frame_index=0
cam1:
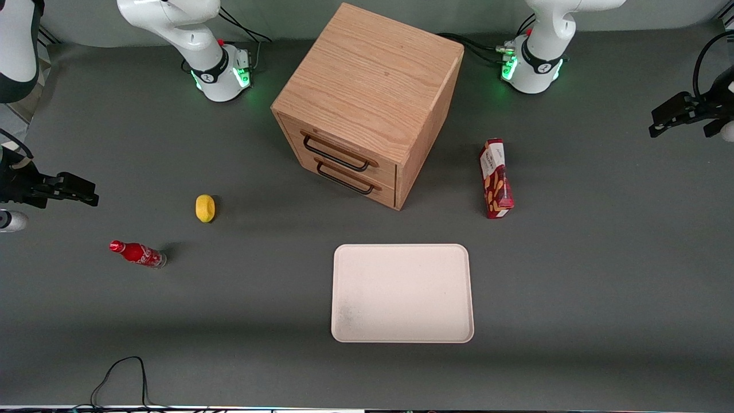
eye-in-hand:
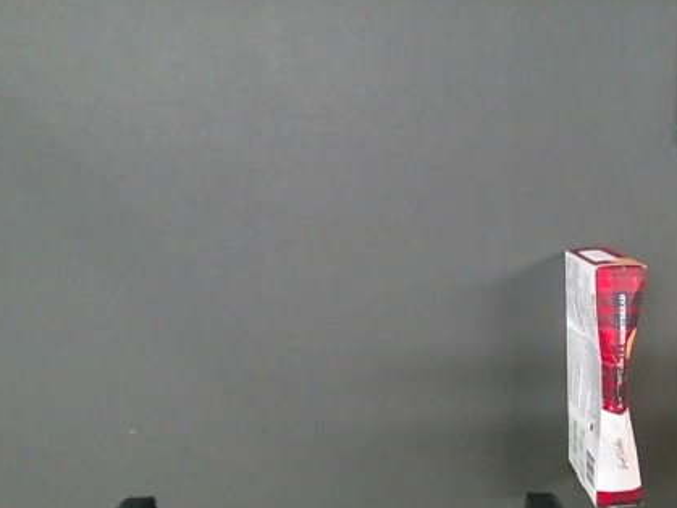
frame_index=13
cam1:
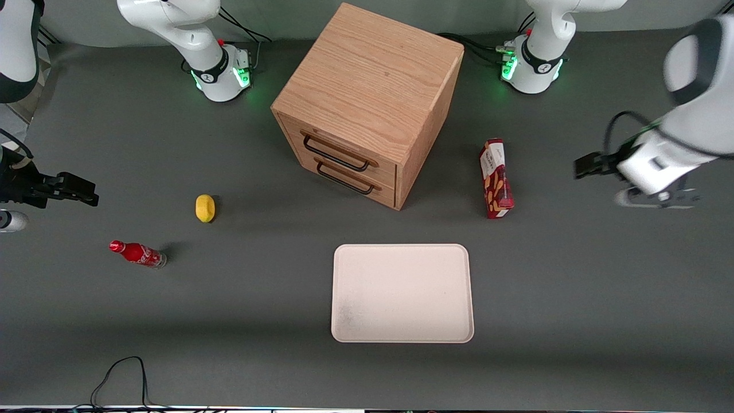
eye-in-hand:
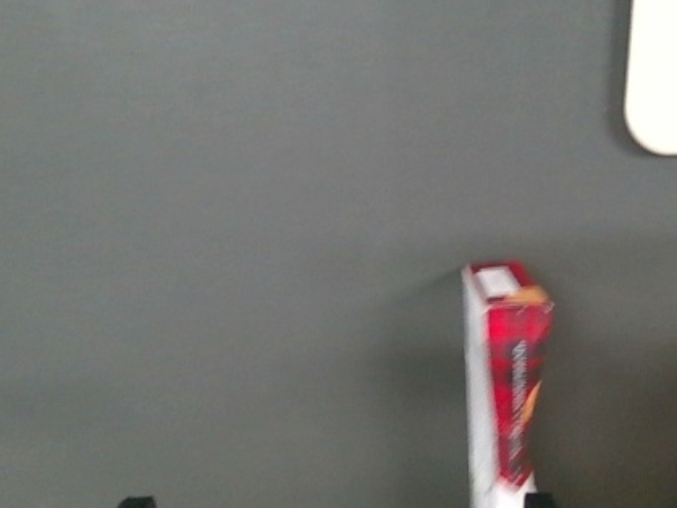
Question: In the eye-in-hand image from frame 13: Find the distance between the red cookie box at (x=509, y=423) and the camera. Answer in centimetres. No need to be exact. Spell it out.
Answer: thirty-eight centimetres

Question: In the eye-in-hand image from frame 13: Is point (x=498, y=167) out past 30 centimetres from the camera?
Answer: yes

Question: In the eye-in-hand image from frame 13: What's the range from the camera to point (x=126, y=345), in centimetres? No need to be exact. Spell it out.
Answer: forty-nine centimetres

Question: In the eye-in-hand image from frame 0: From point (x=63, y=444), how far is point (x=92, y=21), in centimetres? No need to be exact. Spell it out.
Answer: forty centimetres

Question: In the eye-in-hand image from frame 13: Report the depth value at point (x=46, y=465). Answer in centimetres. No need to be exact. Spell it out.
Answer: fifty-two centimetres

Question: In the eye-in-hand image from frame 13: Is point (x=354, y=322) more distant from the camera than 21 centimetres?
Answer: yes

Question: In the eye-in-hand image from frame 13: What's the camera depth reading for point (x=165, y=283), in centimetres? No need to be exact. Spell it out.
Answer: forty-eight centimetres

